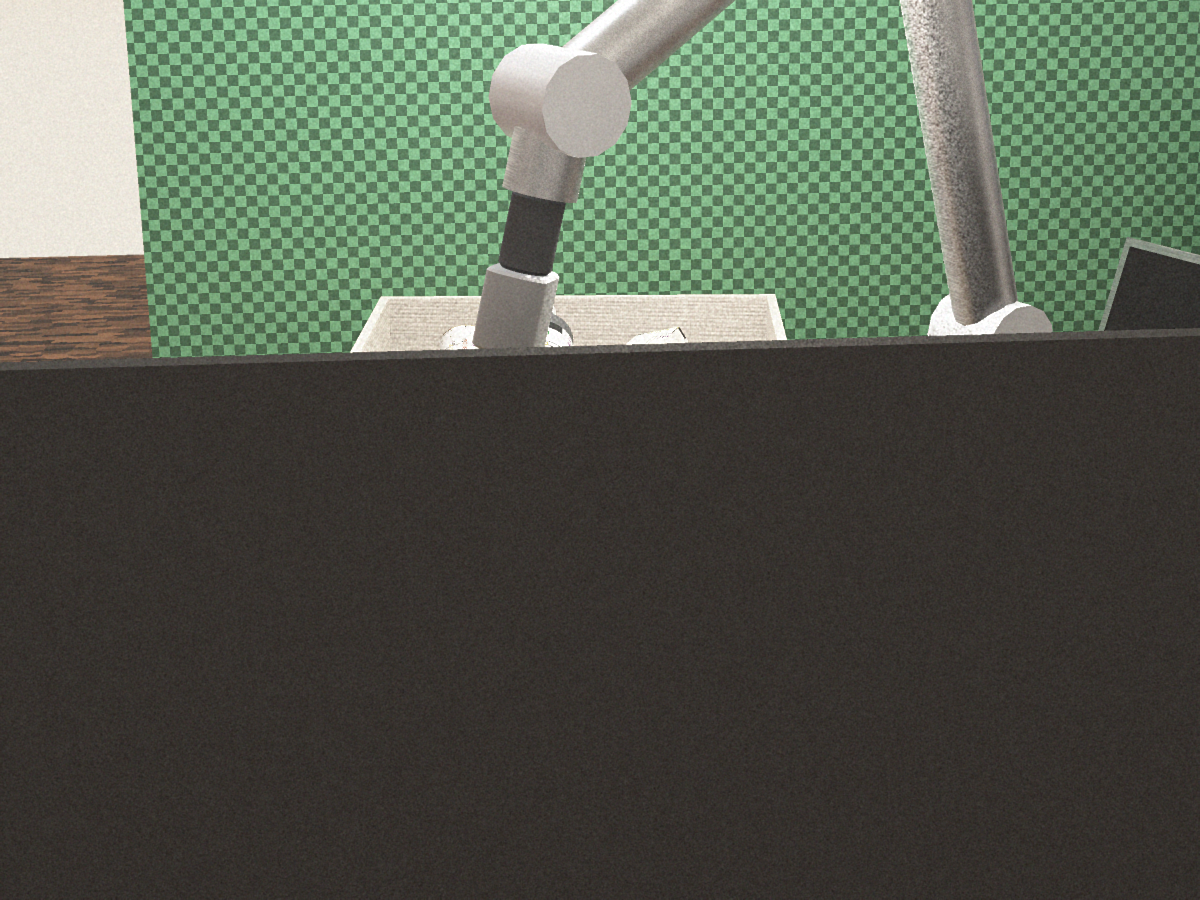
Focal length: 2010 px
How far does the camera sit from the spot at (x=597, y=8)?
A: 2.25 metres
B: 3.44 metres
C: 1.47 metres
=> A
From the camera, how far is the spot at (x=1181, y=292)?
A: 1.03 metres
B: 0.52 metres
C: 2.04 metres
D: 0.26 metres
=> C
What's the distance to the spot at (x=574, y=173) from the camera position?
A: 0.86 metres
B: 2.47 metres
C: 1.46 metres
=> C
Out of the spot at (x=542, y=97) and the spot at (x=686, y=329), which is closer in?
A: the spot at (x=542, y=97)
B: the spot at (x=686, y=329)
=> A
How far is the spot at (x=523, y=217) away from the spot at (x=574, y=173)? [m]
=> 0.05 metres
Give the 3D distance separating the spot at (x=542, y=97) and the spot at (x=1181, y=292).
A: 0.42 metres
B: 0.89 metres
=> B
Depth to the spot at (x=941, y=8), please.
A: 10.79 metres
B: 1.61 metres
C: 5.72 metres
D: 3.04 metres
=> B
